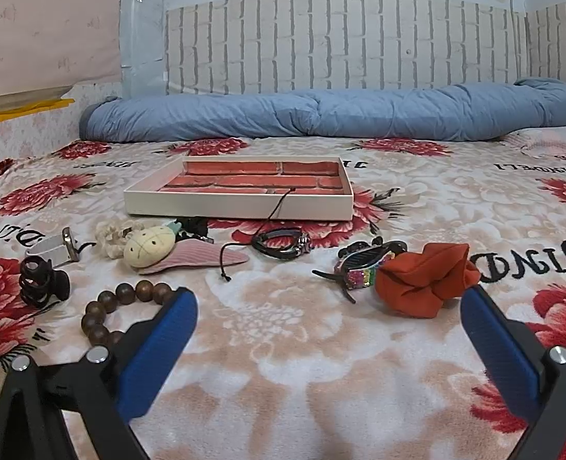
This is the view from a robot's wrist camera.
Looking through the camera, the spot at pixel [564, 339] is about 15 cm away.
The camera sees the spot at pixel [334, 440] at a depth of 13 cm.
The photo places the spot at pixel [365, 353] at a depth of 19 cm.
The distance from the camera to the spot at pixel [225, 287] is 29 cm.
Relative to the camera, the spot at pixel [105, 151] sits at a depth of 104 cm.
